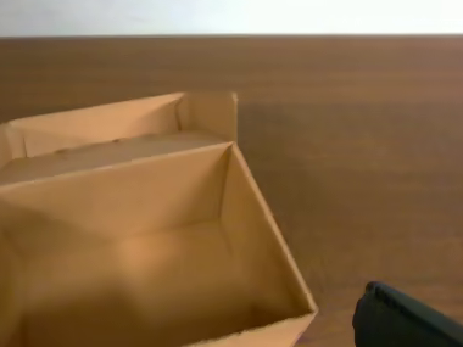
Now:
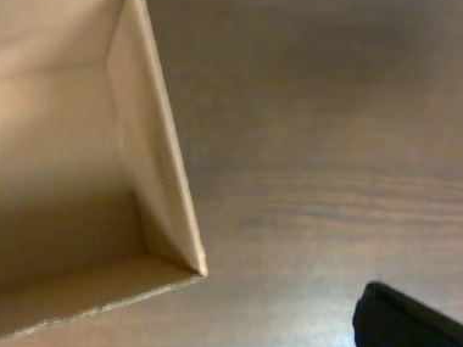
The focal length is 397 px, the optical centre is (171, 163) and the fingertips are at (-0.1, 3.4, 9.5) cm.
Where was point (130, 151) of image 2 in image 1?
[248, 271]
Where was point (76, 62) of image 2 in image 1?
[199, 219]
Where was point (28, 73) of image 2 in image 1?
[168, 228]
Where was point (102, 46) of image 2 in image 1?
[216, 202]
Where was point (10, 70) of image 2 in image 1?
[156, 225]
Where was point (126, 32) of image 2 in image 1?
[232, 181]
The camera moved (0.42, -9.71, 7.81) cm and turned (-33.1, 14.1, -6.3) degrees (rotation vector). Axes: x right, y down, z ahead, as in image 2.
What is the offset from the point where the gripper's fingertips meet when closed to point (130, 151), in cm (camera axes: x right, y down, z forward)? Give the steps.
Same point in image 1: (248, 271)
Lens distortion: small
Without the rotation = (248, 271) rotated by (33.1, -14.1, 6.3) degrees = (148, 37)
Disparity in y = 37 − 151 = -114 px
Pixels from centre = 37 − 163 = -126 px
Depth = (focal length × move down − pixels from centre × move ahead) ÷ disparity = (397 × (-9.71) − (-126) × 7.81) ÷ (-114) = (-3854.87 − (-984.06)) ÷ (-114) = -2870.81 ÷ (-114) = 25.2 cm
Right of the camera = (x − centre x) × depth ÷ focal length = (130 − 171) × 25.2 ÷ 397 = -2.6 cm
Down from the camera = (y − centre y) × depth ÷ focal length = (151 − 163) × 25.2 ÷ 397 = -0.8 cm
Offset = (right, down, depth) − fingertips = (-2.6, -0.8, 25.2) − (-0.1, 3.4, 9.5) = (-2.5, -4.2, 15.7) cm
Is that point where the fingertips would close? no
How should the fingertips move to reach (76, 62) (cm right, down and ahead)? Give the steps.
Same point in image 1: (199, 219)
Lens distortion: small
Without the rotation = (199, 219) rotated by (33.1, -14.1, 6.3) degrees = (103, -27)
Disparity in y = -27 − 62 = -89 px
Pixels from centre = -27 − 163 = -190 px
Depth = (focal length × move down − pixels from centre × move ahead) ÷ disparity = (397 × (-9.71) − (-190) × 7.81) ÷ (-89) = (-3854.87 − (-1483.9)) ÷ (-89) = -2370.97 ÷ (-89) = 26.6 cm
Right of the camera = (x − centre x) × depth ÷ focal length = (76 − 171) × 26.6 ÷ 397 = -6.4 cm
Down from the camera = (y − centre y) × depth ÷ focal length = (62 − 163) × 26.6 ÷ 397 = -6.8 cm
Offset = (right, down, depth) − fingertips = (-6.4, -6.8, 26.6) − (-0.1, 3.4, 9.5) = (-6.3, -10.2, 17.1) cm
Is that point where the fingertips would close? no
